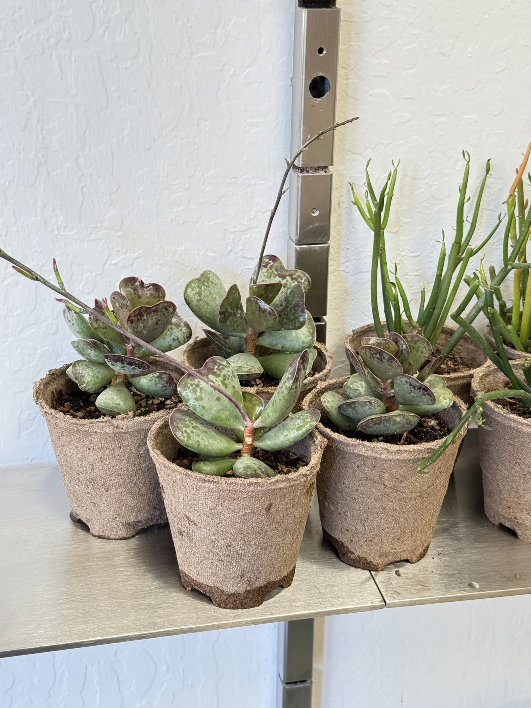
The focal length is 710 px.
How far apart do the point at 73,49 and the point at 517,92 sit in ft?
1.19

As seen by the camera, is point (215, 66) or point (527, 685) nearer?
point (215, 66)

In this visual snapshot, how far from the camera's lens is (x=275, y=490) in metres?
0.42

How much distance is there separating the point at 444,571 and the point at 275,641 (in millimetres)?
335

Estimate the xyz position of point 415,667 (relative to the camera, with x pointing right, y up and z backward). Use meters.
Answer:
(0.18, -0.37, -0.85)

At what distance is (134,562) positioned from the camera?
0.51 meters

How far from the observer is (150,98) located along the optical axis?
0.53 metres

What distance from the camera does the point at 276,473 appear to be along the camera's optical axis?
0.45m

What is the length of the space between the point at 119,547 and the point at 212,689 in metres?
0.36

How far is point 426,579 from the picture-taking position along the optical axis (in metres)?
0.50

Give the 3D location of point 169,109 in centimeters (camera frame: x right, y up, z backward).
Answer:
(-7, 19, -54)

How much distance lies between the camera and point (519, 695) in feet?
2.92

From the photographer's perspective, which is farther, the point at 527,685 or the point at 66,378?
the point at 527,685

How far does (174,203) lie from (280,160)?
92 millimetres

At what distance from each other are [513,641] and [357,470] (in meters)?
0.53

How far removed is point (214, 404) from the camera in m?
0.43

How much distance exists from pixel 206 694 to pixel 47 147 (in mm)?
606

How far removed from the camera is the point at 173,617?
466 mm

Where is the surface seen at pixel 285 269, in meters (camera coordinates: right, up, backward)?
(0.02, 0.07, -0.54)

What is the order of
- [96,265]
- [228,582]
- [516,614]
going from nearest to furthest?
[228,582]
[96,265]
[516,614]

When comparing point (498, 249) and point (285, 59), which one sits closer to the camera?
point (285, 59)

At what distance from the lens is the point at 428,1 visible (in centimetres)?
55

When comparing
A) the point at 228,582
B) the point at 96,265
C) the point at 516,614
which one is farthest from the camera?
the point at 516,614
